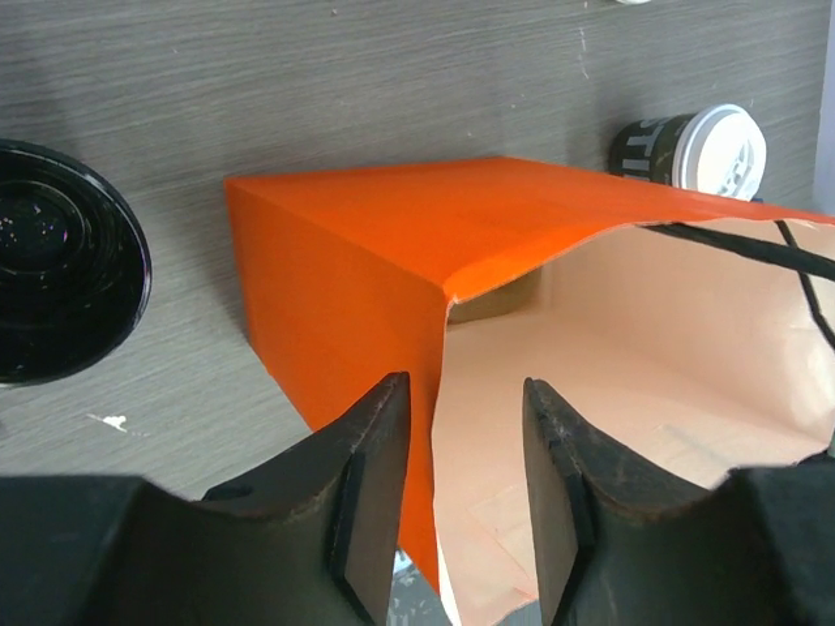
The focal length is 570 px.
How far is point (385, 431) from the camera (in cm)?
10.8
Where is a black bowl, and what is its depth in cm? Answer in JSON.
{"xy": [33, 244], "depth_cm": 27.3}
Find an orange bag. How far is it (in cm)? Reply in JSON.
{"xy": [345, 318], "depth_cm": 20.4}
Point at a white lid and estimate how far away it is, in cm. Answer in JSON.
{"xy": [720, 144], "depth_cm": 42.2}
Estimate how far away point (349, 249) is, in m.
0.188
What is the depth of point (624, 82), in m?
0.488
